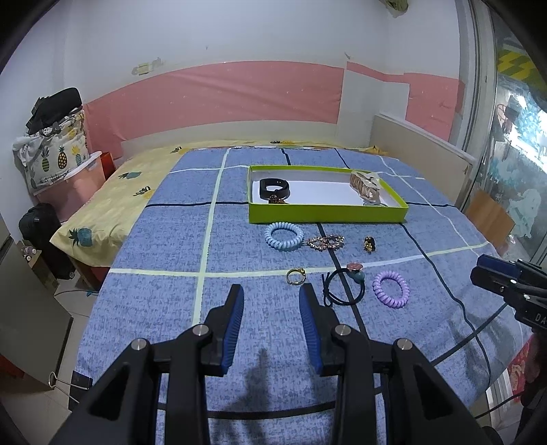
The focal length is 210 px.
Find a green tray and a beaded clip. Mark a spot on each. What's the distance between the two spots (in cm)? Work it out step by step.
Green tray: pixel (328, 213), depth ≈ 30.2 cm
Beaded clip: pixel (325, 242), depth ≈ 27.8 cm
Gap across the image ≈ 4.4 cm
Depth gap = 30.2 - 27.8 = 2.4 cm
Distance = sqrt(gap across the image^2 + depth gap^2) = sqrt(4.4^2 + 2.4^2) = 5.0 cm
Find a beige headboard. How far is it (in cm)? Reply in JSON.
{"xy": [424, 143], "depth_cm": 87.1}
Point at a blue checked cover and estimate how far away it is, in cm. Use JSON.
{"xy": [239, 239], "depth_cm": 27.7}
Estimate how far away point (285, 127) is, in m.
1.395
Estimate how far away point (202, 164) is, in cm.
48.4
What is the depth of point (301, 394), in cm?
13.1
